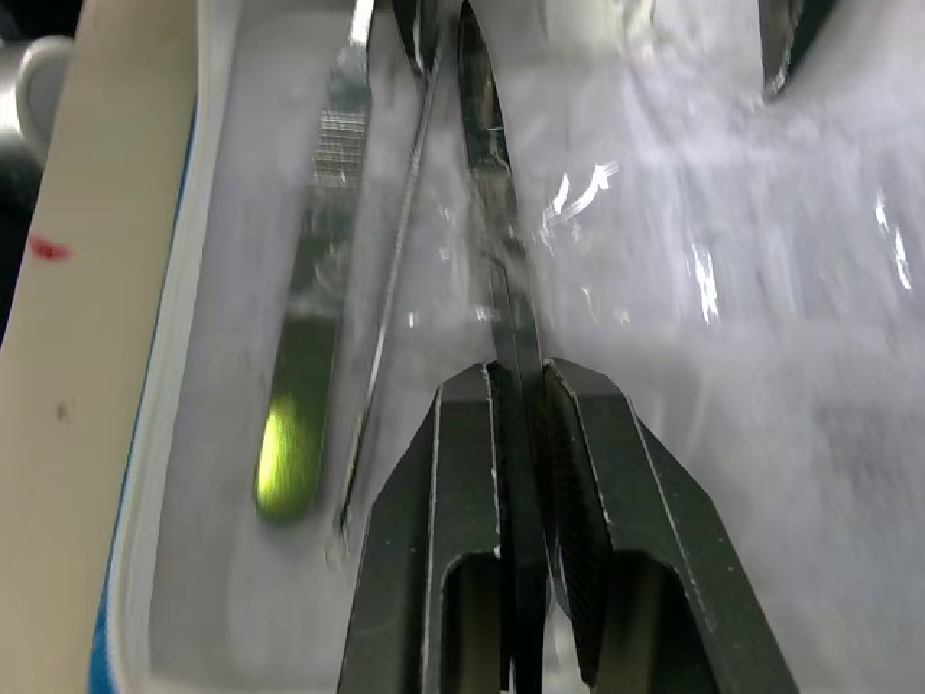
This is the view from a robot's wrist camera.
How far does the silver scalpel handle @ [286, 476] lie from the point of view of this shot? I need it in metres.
0.100 metres
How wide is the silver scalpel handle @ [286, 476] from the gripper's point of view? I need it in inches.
0.4 inches
